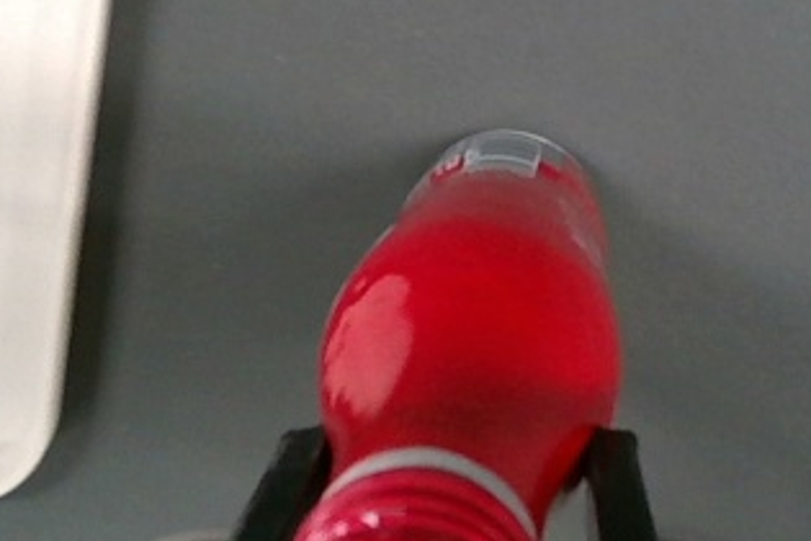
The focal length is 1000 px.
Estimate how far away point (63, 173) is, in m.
0.29
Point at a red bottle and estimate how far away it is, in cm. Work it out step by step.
Position in the image: (472, 361)
Opposite edges: (324, 425), (568, 477)
Apparent span = sqrt((568 - 324)**2 + (477 - 425)**2) = 249 px
Real span ~ 3.7 cm
Distance from the camera = focal length * real span / apparent span = 1000 * 3.7 / 249 = 14.9 cm
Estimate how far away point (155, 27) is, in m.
0.28
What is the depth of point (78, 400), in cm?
30.3
